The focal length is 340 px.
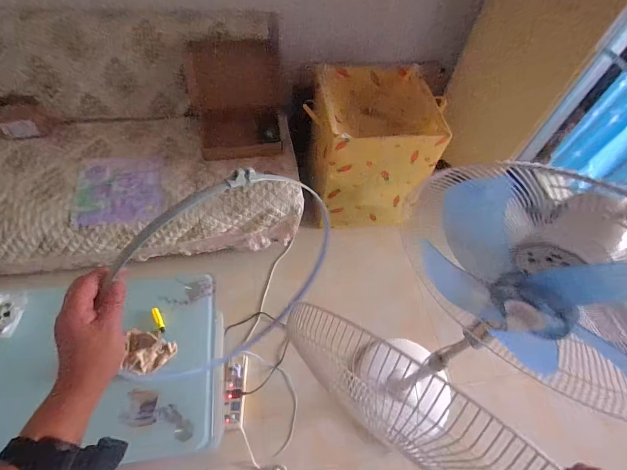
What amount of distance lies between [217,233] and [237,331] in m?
0.440

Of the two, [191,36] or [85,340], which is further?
[191,36]

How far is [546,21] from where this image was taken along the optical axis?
4.153ft

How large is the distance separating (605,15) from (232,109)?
144.0 cm

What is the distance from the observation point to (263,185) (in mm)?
1455

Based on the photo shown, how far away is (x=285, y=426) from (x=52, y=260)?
1.203m

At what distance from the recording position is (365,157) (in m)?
1.430

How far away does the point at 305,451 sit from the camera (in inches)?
51.76

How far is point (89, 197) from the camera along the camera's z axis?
1426mm

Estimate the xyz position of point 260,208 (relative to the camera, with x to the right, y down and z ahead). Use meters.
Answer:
(-0.233, -0.117, 1.483)

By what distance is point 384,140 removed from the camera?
1.373 metres

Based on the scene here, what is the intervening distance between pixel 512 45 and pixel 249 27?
111.8cm

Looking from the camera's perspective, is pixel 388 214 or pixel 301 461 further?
pixel 388 214

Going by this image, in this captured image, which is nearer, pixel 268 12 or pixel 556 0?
pixel 556 0

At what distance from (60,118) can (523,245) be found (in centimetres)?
196.7

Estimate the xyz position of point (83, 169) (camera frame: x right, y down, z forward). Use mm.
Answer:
(-993, -282, 1464)

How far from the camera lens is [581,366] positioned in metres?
0.538

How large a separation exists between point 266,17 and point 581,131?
151.5 centimetres

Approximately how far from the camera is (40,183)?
1460 millimetres

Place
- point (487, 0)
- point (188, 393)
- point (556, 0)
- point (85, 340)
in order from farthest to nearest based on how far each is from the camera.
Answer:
point (487, 0) → point (556, 0) → point (188, 393) → point (85, 340)

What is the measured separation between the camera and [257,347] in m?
1.443

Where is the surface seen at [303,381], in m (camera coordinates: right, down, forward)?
(-0.044, 0.613, 1.420)

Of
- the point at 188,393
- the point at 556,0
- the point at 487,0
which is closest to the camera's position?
the point at 188,393
